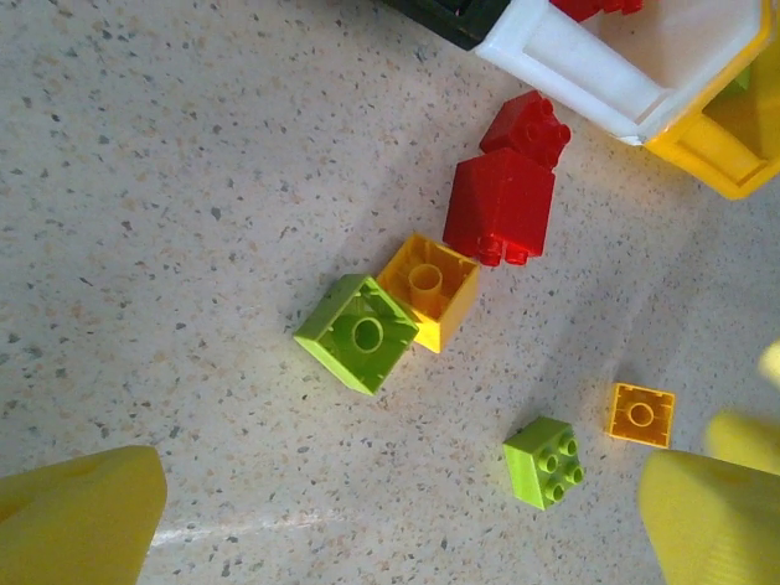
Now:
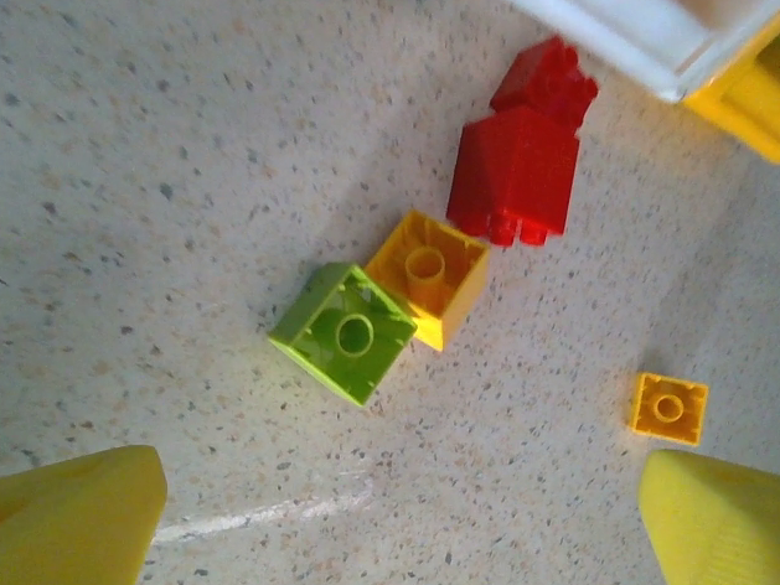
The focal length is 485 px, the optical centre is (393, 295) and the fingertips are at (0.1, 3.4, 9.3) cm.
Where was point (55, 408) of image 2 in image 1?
[122, 388]
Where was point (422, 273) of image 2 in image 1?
[422, 285]
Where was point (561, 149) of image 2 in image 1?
[539, 183]
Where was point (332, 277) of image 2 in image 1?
[350, 285]
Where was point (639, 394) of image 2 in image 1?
[615, 402]
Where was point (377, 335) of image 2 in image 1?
[385, 336]
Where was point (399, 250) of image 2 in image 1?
[404, 267]
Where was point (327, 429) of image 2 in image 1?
[341, 419]
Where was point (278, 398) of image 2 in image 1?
[300, 390]
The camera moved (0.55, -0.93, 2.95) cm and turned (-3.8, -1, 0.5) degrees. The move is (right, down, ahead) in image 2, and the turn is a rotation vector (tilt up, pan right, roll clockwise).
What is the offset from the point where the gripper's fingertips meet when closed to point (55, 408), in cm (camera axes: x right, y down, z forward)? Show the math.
Same point in image 1: (122, 388)
Lens distortion: small
With the camera's turn undone = (122, 388) rotated by (3.8, 1, -0.5) degrees = (136, 357)
Parallax in x = 136 - 55 = 81 px
Pixels from centre = 136 - 393 = -257 px
Depth = (focal length * move right - pixels from centre * move ahead) / parallax = (485 * 0.55 - (-257) * 2.95) / 81 = (266.75 - (-758.15)) / 81 = 1024.9 / 81 = 12.7 cm
Right of the camera = (x - centre x) * depth / focal length = (55 - 393) * 12.7 / 485 = -8.9 cm
Down from the camera = (y - centre y) * depth / focal length = (408 - 295) * 12.7 / 485 = 3.0 cm
Offset = (right, down, depth) - fingertips = (-8.9, 3.0, 12.7) - (0.1, 3.4, 9.3) = (-9.0, -0.4, 3.4) cm
Is that point where the fingertips would close? no
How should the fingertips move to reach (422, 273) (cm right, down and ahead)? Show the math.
Same point in image 1: (422, 285)
Lens distortion: small
With the camera's turn undone = (422, 285) rotated by (3.8, 1, -0.5) degrees = (430, 252)
Parallax in y = 252 - 273 = -21 px
Pixels from centre = 252 - 295 = -43 px
Depth = (focal length * move down - pixels from centre * move ahead) / parallax = (485 * (-0.93) - (-43) * 2.95) / (-21) = (-451.05 - (-126.85)) / (-21) = -324.2 / (-21) = 15.4 cm
Right of the camera = (x - centre x) * depth / focal length = (422 - 393) * 15.4 / 485 = 0.9 cm
Down from the camera = (y - centre y) * depth / focal length = (273 - 295) * 15.4 / 485 = -0.7 cm
Offset = (right, down, depth) - fingertips = (0.9, -0.7, 15.4) - (0.1, 3.4, 9.3) = (0.8, -4.1, 6.1) cm
Is that point where the fingertips would close? no
